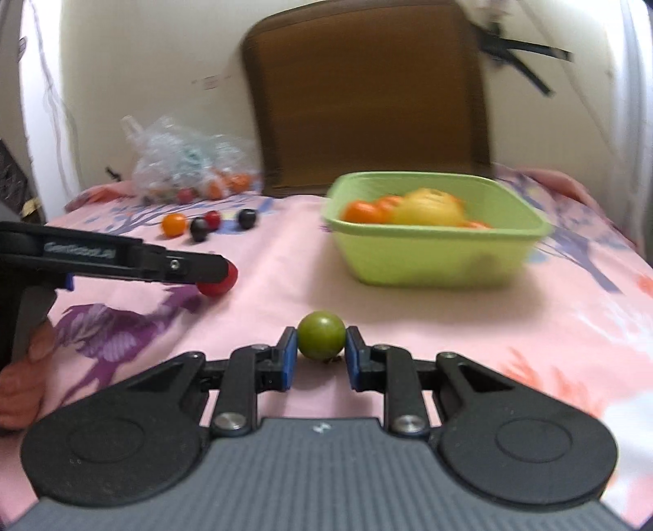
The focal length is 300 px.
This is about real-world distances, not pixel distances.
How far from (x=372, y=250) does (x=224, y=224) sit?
9.14 inches

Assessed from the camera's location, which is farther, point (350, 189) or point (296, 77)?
point (296, 77)

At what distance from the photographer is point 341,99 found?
42.3 cm

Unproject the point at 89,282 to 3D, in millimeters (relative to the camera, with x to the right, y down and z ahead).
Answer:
(-249, 22, 259)

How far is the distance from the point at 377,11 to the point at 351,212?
364mm

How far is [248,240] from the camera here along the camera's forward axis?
1.026 ft

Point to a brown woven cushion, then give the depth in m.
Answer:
(367, 94), 0.409 m

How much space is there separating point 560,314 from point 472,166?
12.51 inches

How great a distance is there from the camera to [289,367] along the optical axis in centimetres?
10.2

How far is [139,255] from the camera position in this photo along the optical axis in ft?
0.331

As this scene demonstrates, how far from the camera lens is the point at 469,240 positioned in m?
0.172

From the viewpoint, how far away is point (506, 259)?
18.1cm

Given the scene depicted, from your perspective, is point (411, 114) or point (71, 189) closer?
point (411, 114)

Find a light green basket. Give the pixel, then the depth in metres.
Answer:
[432, 257], 0.189 metres

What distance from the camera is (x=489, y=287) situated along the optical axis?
0.202m

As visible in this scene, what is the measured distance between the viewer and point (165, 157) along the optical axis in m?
0.478

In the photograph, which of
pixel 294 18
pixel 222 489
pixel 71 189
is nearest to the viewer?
pixel 222 489

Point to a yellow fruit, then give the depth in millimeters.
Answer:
(429, 208), 207 millimeters

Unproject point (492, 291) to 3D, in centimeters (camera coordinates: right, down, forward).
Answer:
(12.9, 2.2, 19.9)

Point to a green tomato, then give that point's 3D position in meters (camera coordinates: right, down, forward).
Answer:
(320, 334), at (0.001, 0.031, 0.128)

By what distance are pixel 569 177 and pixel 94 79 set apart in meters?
1.065
